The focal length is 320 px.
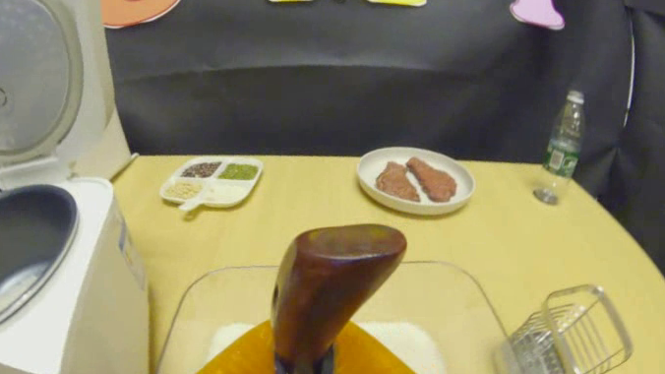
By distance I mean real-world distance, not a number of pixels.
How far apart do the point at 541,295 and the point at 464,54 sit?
59.0 cm

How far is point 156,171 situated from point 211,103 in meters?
0.215

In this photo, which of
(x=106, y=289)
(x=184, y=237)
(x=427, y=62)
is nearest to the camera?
(x=106, y=289)

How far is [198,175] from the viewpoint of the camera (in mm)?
531

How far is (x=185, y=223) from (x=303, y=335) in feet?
1.267

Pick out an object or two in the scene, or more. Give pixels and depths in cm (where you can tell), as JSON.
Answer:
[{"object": "clear plastic tray", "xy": [454, 295]}, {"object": "dark brown wooden spoon", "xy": [327, 285], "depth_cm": 7.6}, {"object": "yellow wooden tabletop", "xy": [504, 236], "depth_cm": 40.4}]

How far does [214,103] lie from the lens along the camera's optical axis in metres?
0.656

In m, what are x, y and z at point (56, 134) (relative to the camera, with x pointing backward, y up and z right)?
(-0.196, 0.056, -0.240)

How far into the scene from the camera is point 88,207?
193 mm

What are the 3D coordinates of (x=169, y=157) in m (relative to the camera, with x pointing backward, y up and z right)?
(-0.624, 0.074, -0.353)

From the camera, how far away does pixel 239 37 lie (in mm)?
595

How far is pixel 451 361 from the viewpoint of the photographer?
232 mm

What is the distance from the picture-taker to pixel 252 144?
0.708 m

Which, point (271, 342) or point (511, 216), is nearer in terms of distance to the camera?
point (271, 342)

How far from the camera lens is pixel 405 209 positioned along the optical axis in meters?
0.455

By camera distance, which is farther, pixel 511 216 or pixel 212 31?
pixel 212 31

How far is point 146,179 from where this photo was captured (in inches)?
21.04

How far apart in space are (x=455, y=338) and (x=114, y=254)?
0.311 metres
